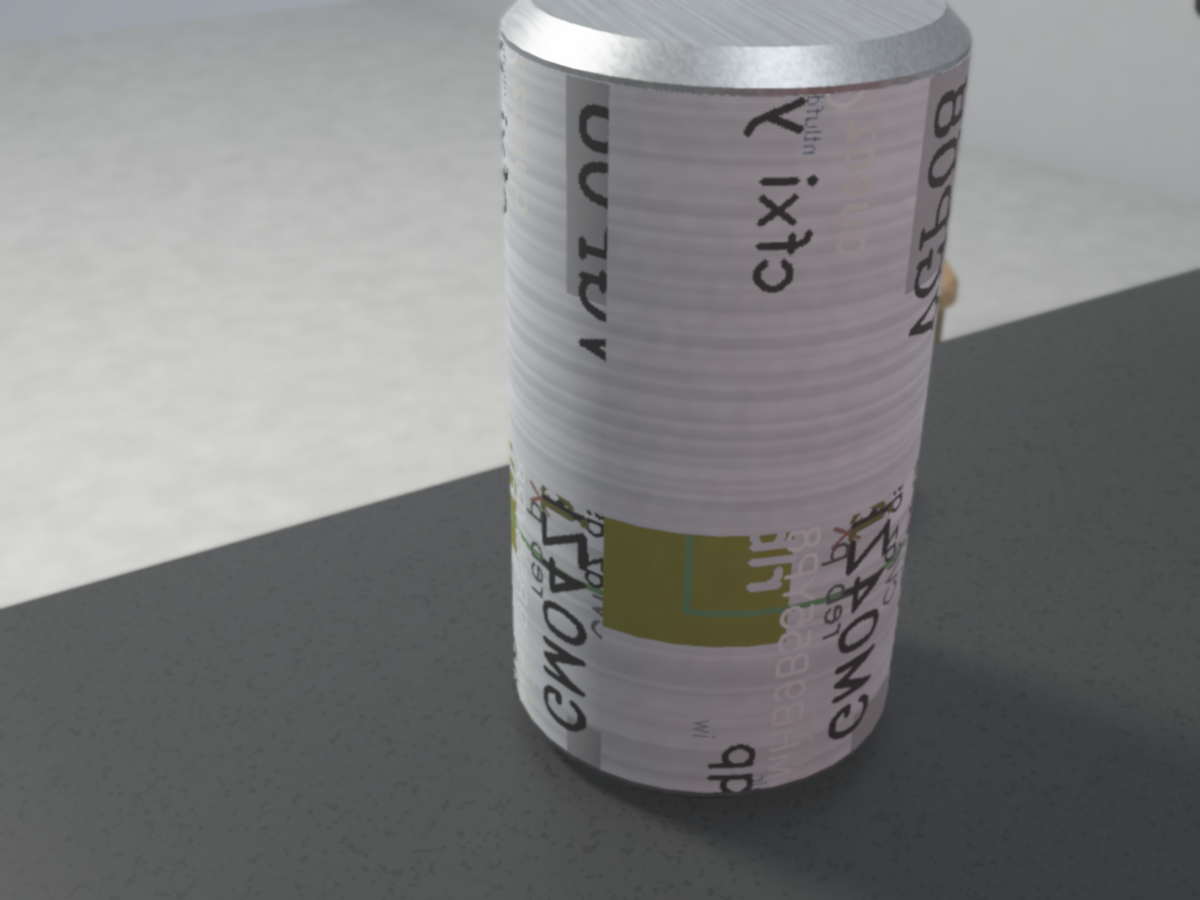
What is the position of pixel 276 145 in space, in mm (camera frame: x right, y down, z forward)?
(-743, -700, 3404)

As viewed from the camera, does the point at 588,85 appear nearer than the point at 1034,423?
Yes

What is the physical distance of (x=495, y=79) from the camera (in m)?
3.910

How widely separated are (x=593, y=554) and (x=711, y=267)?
5.1 centimetres

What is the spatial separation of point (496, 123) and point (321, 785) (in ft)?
11.274

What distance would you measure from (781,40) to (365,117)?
11.644ft

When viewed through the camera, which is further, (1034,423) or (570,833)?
(1034,423)

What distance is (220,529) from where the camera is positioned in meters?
1.971

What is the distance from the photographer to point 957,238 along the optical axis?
115.39 inches

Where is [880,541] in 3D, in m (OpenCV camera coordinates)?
(0.043, 0.014, 0.225)

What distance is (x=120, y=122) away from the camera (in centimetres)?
354.6

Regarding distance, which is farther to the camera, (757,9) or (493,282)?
(493,282)

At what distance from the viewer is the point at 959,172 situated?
328.4cm

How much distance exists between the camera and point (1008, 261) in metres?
2.828

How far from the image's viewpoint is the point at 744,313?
19.5cm

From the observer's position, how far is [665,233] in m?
0.192

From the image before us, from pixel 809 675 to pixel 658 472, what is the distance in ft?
0.145
